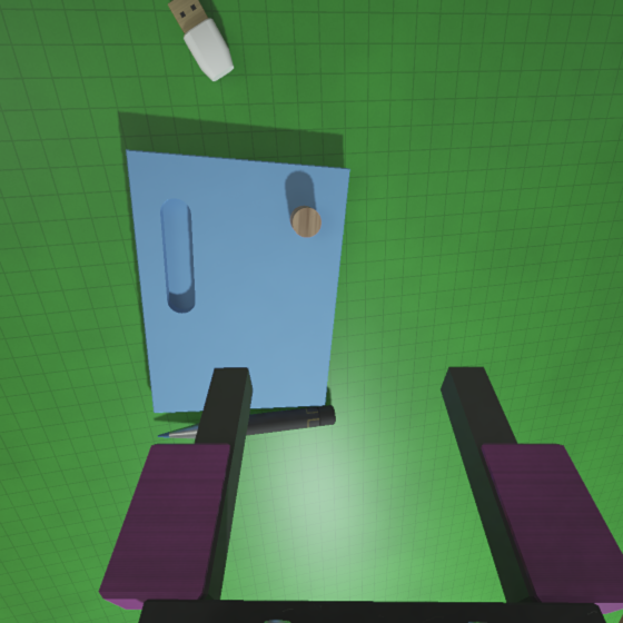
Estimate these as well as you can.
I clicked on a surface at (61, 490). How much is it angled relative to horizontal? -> 0°.
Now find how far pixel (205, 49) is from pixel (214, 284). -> 10.5 cm.
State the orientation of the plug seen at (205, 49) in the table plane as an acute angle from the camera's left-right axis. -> 60°.
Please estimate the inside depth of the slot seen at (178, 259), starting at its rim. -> 0.7 cm.
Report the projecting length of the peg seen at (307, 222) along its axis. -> 1.1 cm.
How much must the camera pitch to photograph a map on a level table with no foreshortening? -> 24°.
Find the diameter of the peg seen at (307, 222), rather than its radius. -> 1.5 cm.
